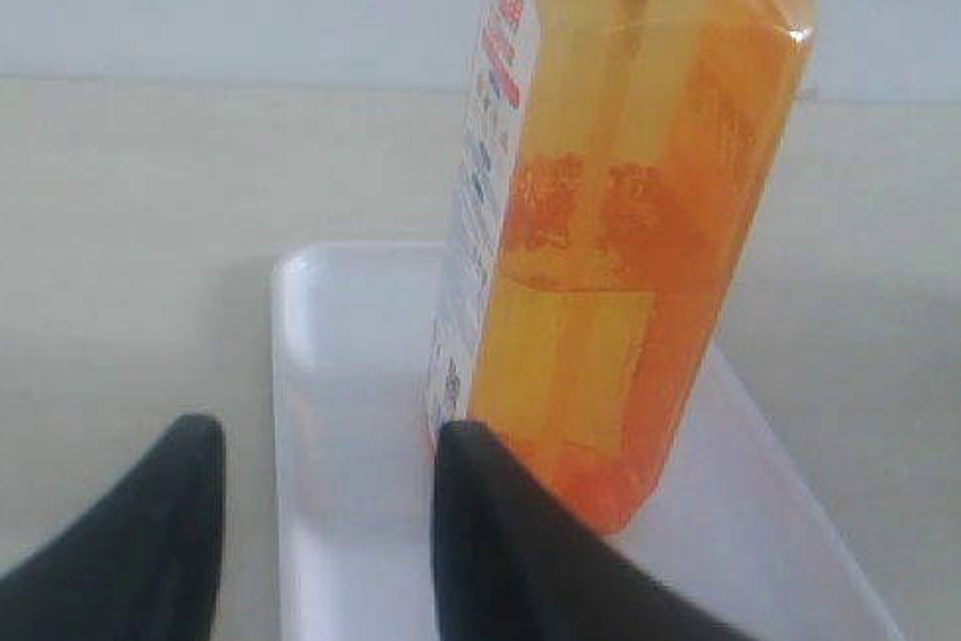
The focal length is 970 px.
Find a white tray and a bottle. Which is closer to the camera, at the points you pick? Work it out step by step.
White tray: at (732, 531), depth ~ 35.5 cm
Bottle: at (645, 42), depth ~ 24.9 cm
Depths: 24.9 < 35.5
Answer: bottle
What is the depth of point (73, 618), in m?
0.075
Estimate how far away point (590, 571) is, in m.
0.088
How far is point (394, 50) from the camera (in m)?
0.673
